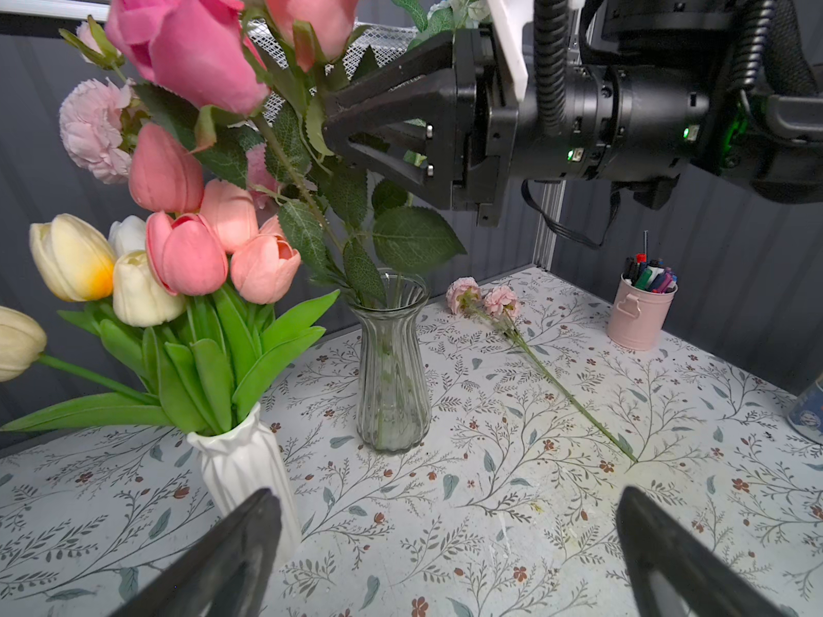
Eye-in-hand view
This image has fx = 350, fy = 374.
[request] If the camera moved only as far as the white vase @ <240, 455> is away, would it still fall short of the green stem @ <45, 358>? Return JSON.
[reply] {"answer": "no"}
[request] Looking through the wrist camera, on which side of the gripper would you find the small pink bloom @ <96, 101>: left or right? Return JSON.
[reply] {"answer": "left"}
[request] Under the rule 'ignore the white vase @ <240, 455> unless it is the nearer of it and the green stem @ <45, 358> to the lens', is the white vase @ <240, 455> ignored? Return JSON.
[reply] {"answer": "yes"}
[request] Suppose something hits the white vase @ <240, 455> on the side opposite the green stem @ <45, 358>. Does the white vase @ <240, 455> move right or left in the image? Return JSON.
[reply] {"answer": "left"}
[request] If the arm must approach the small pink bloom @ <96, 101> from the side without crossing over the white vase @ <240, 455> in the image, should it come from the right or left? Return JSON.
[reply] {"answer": "left"}
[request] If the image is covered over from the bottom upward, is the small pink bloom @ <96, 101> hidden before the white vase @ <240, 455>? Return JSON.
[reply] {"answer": "no"}
